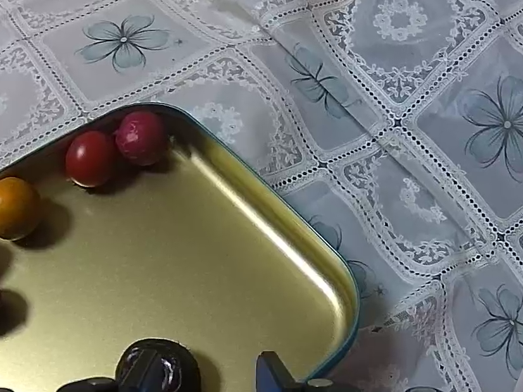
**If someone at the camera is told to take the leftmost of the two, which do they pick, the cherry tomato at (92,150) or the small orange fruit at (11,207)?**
The small orange fruit

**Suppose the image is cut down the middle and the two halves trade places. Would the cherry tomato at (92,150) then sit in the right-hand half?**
Yes

